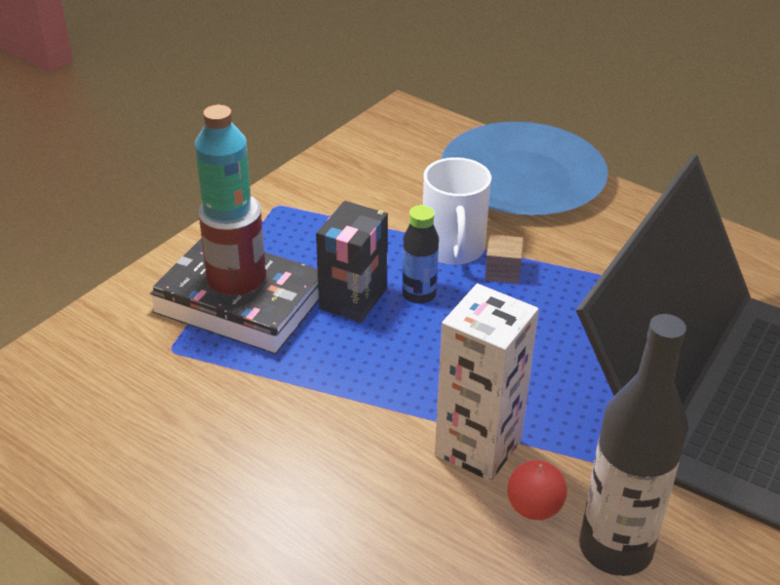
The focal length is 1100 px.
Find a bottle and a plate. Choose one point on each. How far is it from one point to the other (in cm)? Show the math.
Bottle: pixel (637, 458), depth: about 98.1 cm
Plate: pixel (532, 166), depth: about 164.2 cm
Gap in the image plane: about 33.8 cm
Depth gap = 164.2 - 98.1 = 66.1 cm
Distance = sqrt(gap in the image plane^2 + depth gap^2) = sqrt(33.8^2 + 66.1^2) = 74.2 cm
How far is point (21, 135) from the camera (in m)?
2.978
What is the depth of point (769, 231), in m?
2.681
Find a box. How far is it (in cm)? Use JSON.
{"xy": [484, 380], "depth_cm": 109.5}
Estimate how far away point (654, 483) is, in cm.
100.0
